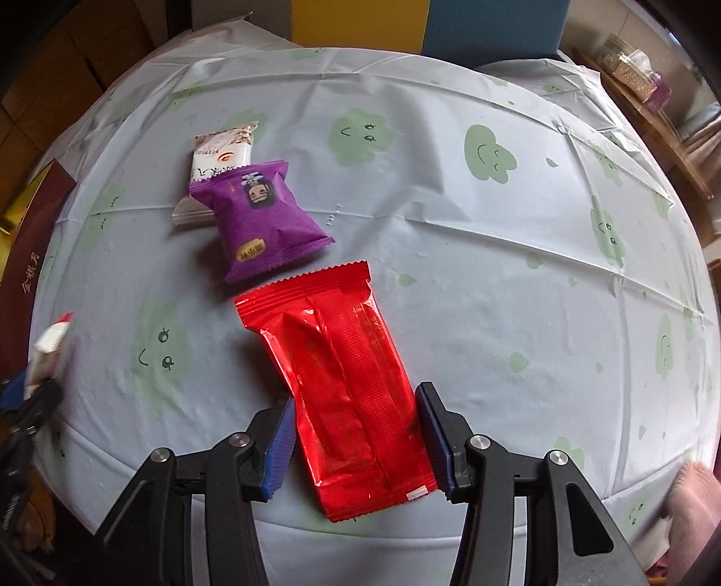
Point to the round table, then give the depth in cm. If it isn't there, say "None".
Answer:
(496, 271), 14.2 cm
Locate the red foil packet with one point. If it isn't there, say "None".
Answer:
(338, 361)
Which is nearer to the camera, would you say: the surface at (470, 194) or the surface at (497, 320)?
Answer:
the surface at (497, 320)
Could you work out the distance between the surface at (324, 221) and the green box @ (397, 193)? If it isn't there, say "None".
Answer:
None
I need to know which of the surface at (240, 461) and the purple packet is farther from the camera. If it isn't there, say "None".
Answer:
the purple packet
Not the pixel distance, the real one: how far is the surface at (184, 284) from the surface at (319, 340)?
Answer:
around 8.9 cm
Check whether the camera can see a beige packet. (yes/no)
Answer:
yes
